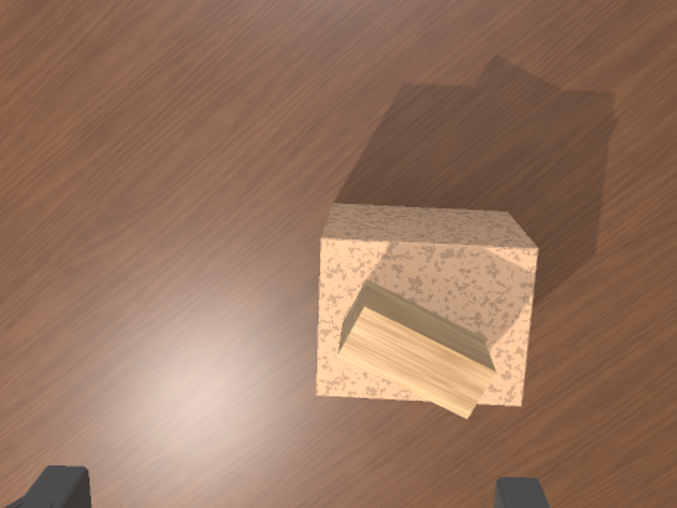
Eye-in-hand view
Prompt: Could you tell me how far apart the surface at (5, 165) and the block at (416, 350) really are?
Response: 12.2 in

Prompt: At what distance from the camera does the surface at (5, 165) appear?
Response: 18.1 in

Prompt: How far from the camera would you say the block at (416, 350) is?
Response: 13.0 in

